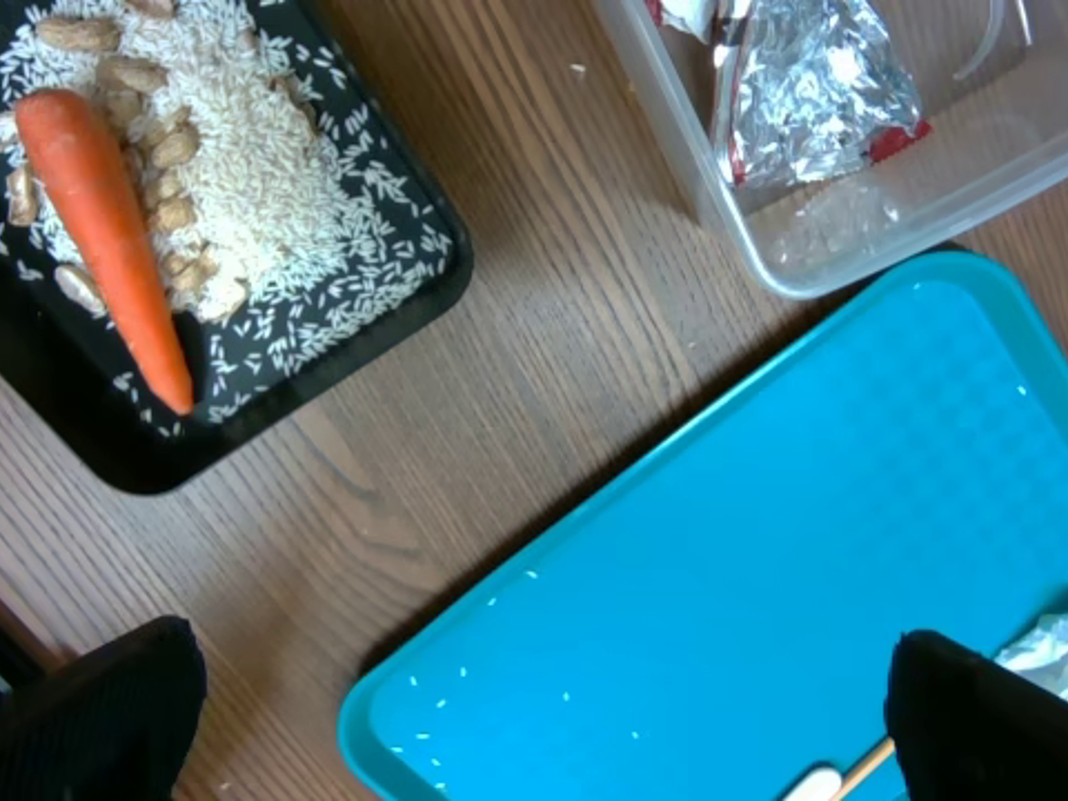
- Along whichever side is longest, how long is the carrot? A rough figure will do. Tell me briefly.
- Roughly 0.13 m at its longest.
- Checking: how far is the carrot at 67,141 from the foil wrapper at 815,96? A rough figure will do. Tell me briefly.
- Around 0.28 m.
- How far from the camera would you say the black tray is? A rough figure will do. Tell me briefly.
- Roughly 0.31 m.
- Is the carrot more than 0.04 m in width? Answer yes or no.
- No
